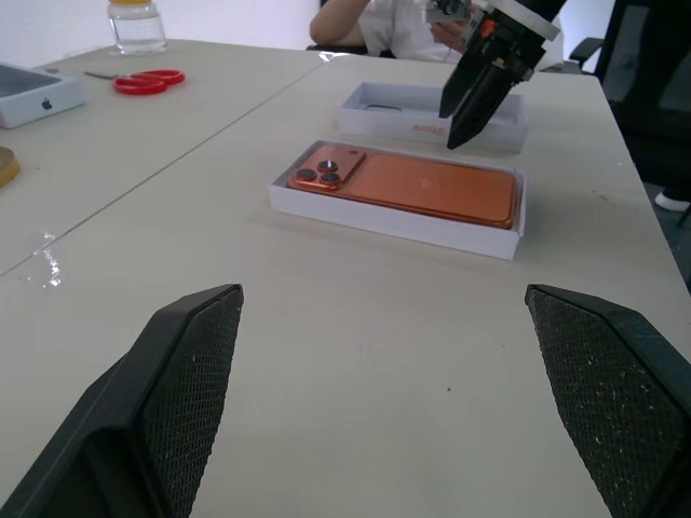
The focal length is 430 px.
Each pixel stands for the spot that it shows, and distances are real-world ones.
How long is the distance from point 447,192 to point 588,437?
0.232 m

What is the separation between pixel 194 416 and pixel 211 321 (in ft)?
0.059

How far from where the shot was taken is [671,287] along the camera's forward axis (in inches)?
9.80

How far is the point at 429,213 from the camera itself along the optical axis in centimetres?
27.6

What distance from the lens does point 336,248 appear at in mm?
278

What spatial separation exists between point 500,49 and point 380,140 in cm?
13.3

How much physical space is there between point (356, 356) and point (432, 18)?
0.997 ft

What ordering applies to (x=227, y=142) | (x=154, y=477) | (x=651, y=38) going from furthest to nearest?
(x=651, y=38), (x=227, y=142), (x=154, y=477)

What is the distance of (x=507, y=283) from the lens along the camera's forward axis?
0.821 feet

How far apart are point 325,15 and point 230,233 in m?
1.007

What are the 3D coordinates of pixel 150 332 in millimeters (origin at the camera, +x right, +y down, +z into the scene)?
(-33, 12, 71)

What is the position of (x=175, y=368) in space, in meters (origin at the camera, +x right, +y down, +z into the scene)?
(-0.027, 0.017, 0.067)

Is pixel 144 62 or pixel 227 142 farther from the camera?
pixel 144 62

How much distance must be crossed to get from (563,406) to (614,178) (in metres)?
0.343

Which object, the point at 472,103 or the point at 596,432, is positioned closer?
the point at 596,432

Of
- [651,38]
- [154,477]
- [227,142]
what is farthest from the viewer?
[651,38]

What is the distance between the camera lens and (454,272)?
25.9 centimetres

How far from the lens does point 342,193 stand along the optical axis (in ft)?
0.961

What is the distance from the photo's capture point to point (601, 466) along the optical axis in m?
0.074

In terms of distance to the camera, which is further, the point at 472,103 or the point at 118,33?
the point at 118,33

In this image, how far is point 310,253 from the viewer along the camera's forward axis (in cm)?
27.4

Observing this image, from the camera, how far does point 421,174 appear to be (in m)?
0.316

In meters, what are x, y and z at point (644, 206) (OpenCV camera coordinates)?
(0.231, -0.043, 0.324)
